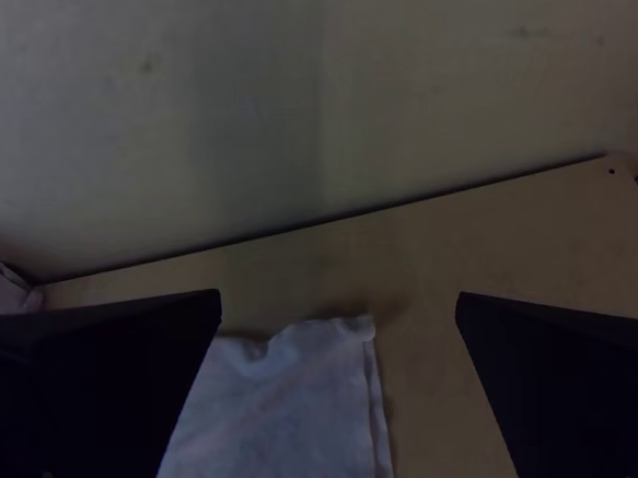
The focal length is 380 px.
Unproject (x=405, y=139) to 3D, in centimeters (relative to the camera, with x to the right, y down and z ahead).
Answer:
(6.8, -7.8, 28.3)

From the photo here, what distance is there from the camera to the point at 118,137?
0.849 feet

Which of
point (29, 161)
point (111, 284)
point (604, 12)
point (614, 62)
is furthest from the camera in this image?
point (111, 284)

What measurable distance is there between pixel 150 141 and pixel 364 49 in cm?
17.5

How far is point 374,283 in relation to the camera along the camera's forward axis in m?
0.296

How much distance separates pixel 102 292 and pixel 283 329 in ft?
0.766

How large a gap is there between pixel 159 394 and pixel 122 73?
0.225 m

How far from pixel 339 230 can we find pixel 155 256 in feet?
0.691

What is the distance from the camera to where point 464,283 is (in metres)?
0.275

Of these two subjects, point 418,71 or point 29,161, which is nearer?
point 418,71

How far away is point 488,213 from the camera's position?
29.8cm

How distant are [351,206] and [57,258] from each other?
37.3 centimetres

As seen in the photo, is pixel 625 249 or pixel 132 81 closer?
pixel 132 81

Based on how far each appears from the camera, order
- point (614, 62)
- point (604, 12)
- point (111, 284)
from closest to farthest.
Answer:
point (604, 12) → point (614, 62) → point (111, 284)

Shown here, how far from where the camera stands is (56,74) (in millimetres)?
203

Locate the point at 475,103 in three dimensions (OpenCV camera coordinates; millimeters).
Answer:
(119, -102, 256)

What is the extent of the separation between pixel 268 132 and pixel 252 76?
51 millimetres

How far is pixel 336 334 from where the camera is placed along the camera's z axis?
0.261 metres

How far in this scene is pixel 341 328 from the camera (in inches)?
10.32

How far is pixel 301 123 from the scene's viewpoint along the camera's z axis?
0.870ft

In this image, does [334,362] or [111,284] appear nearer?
[334,362]

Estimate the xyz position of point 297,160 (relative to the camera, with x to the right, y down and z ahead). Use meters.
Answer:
(-0.018, -0.063, 0.295)

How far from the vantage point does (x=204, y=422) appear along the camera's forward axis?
10.53 inches
